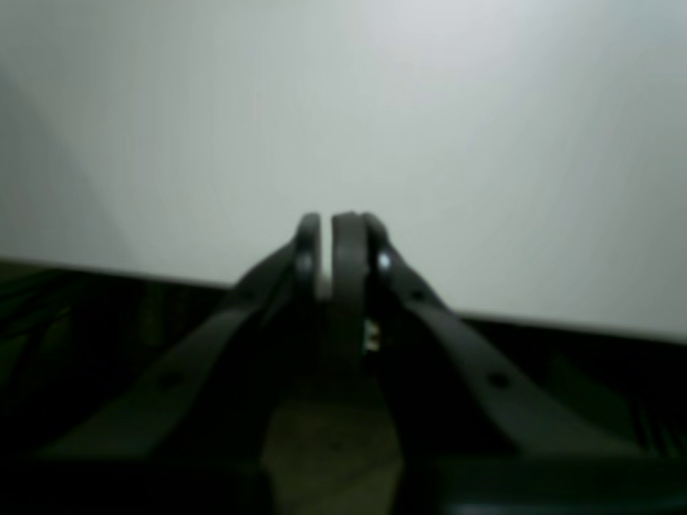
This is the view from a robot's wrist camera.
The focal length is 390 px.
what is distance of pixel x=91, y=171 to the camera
15.3 centimetres
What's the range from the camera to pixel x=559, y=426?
5.6 centimetres
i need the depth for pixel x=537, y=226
14.3 centimetres
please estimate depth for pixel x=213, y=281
15.6 centimetres
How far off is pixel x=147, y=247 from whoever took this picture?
15.6 centimetres
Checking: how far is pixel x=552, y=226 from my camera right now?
14.2 centimetres
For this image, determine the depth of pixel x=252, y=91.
14.5 centimetres
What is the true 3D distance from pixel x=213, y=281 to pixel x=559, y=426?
13.1 centimetres
